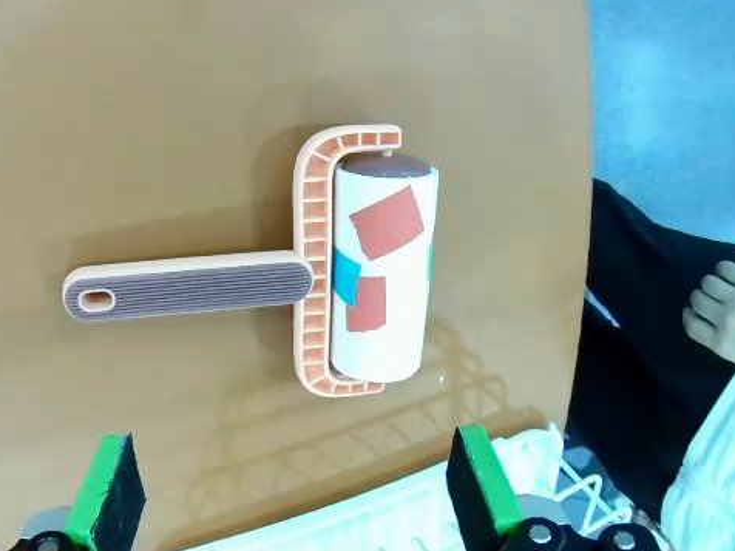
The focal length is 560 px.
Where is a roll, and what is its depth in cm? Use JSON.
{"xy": [385, 195], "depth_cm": 22.7}
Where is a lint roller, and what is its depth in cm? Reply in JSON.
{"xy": [354, 280], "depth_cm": 25.0}
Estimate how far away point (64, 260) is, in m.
0.243
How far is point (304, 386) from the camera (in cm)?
30.9
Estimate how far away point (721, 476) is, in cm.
46.8
